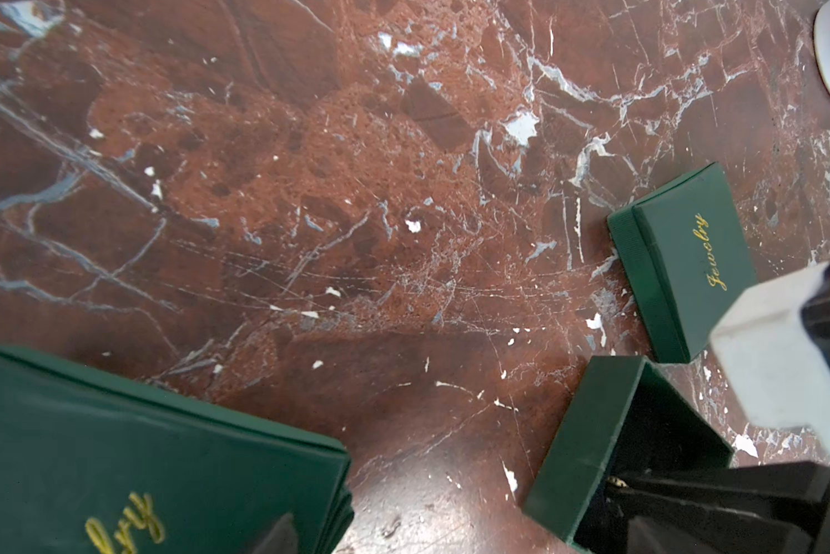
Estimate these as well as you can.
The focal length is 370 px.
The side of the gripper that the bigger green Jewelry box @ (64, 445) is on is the left.
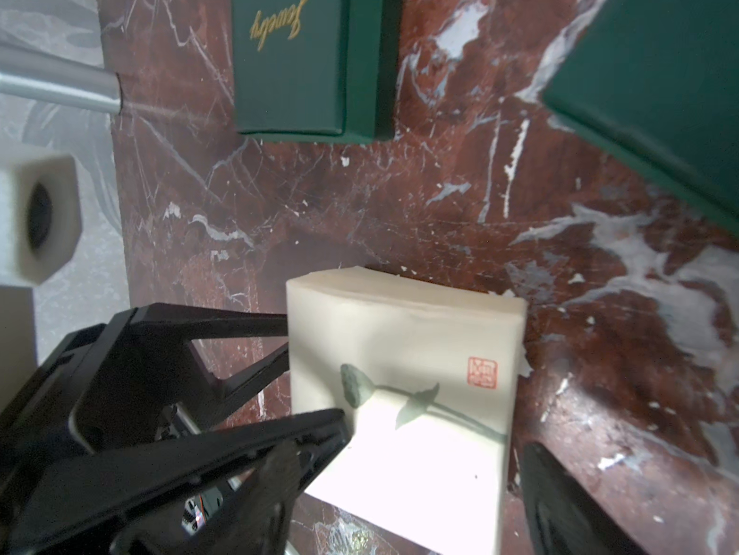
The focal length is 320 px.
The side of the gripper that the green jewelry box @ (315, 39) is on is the left.
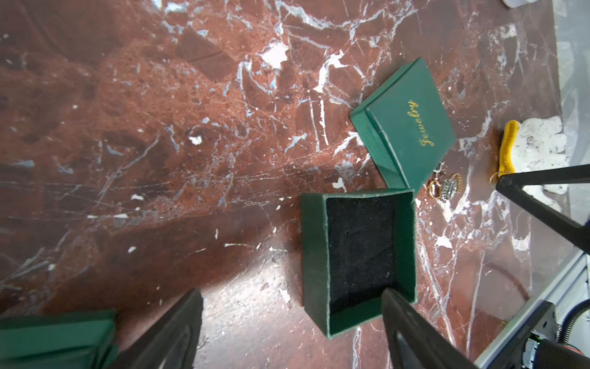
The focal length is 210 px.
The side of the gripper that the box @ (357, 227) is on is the right.
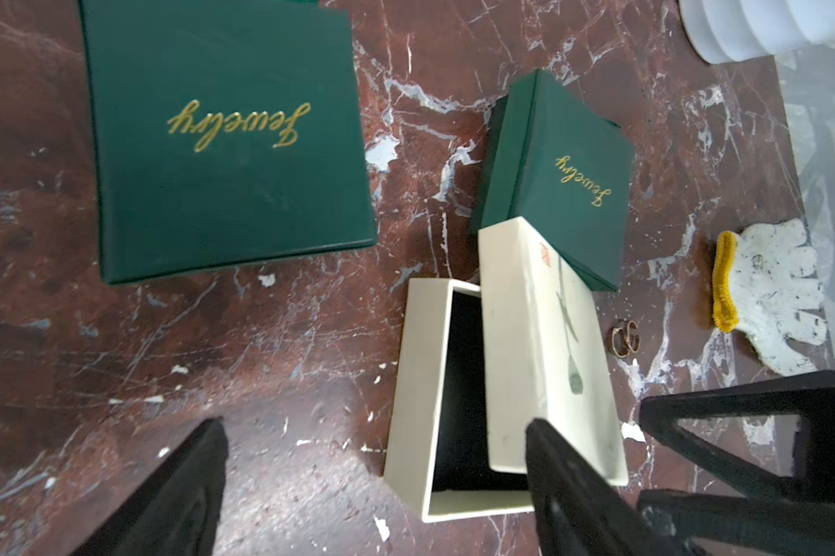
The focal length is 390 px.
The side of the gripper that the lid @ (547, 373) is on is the right.
